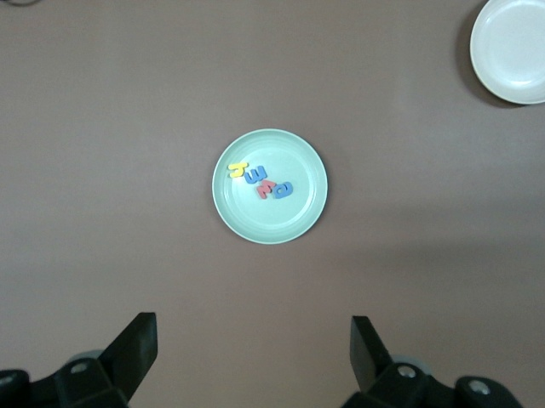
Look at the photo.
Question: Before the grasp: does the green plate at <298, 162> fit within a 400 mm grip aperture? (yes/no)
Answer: yes

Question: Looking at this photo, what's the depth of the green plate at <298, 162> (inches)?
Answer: 23.1 in

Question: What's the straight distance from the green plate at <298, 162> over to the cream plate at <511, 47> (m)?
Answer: 0.410 m

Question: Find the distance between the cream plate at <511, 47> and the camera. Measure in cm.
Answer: 55.7 cm

